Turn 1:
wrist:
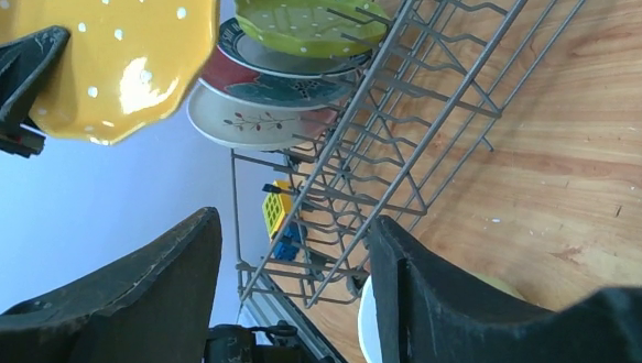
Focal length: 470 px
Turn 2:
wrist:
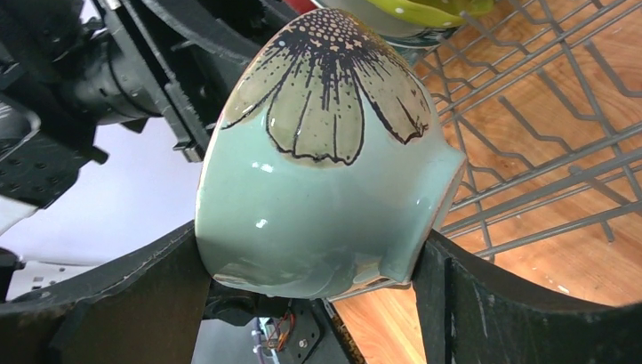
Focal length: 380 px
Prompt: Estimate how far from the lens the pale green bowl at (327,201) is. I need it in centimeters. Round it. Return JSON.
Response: {"value_cm": 11}

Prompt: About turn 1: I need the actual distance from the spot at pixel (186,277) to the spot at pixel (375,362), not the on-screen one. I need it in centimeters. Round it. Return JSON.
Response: {"value_cm": 26}

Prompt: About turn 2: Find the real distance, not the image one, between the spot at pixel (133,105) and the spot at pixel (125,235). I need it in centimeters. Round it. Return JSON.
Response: {"value_cm": 63}

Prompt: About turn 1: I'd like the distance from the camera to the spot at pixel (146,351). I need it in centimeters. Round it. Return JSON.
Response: {"value_cm": 8}

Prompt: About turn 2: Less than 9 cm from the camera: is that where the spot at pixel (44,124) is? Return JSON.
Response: {"value": false}

